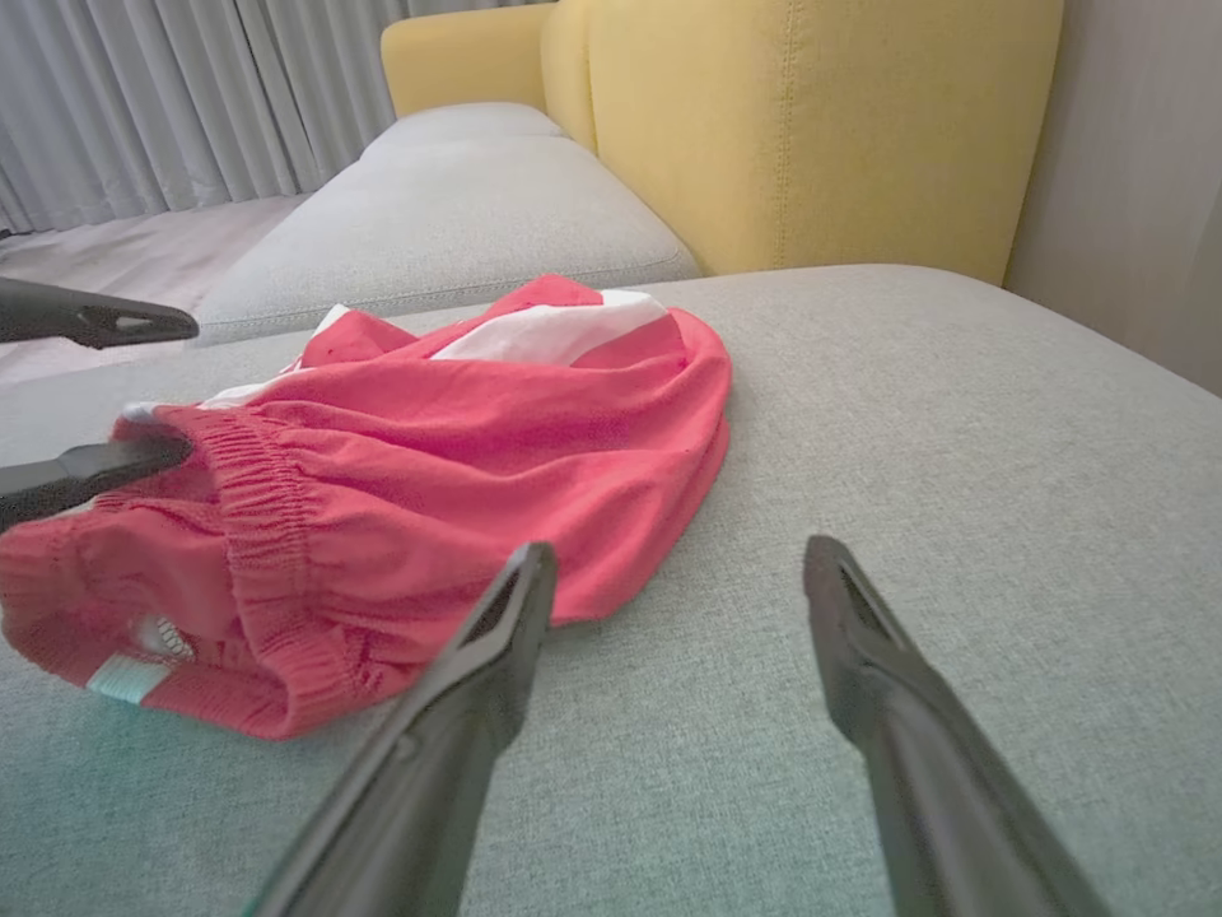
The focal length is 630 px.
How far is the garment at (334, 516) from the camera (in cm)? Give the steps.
Actual span ≈ 26.3 cm
Opposite edges: (9, 642), (730, 364)
Span in pixels = sqrt((730 - 9)^2 + (642 - 364)^2) = 773 px
Depth = focal length * actual span / span in pixels = 630 * 26.3 / 773 = 21.4 cm
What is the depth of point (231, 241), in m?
2.43
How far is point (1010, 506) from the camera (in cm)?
24.5
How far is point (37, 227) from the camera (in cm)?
298.9
